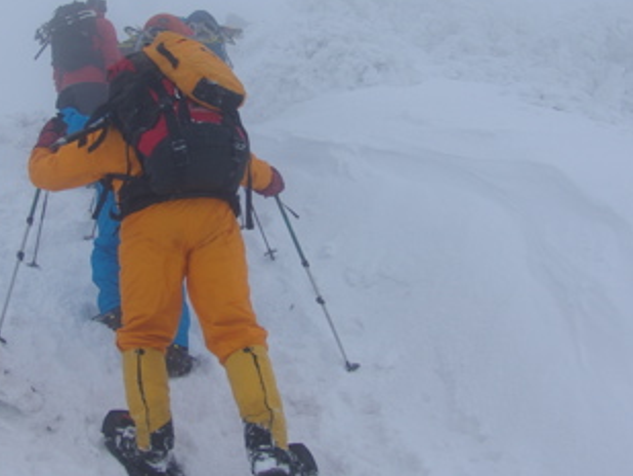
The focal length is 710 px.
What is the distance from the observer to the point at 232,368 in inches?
178

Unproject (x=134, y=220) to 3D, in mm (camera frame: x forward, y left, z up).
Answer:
(4771, 1272, 122)

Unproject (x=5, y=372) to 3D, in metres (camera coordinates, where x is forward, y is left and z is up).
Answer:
(4.82, 2.17, -0.92)

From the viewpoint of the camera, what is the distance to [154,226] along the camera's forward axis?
15.4 feet

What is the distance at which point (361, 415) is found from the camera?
18.0 ft

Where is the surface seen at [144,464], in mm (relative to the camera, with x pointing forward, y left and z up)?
(4440, 1086, -1367)

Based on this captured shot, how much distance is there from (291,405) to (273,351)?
0.64 meters

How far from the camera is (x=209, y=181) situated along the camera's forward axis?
4.70 meters

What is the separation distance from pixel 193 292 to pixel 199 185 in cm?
71

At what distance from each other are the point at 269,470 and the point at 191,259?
1410mm

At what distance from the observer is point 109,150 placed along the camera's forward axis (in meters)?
4.80

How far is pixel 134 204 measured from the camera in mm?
4712

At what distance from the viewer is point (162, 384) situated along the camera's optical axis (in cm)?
456

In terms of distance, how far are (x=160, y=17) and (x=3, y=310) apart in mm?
2746

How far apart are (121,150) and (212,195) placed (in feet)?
2.33

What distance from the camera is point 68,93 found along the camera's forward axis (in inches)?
293

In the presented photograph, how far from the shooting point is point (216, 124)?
4735 millimetres
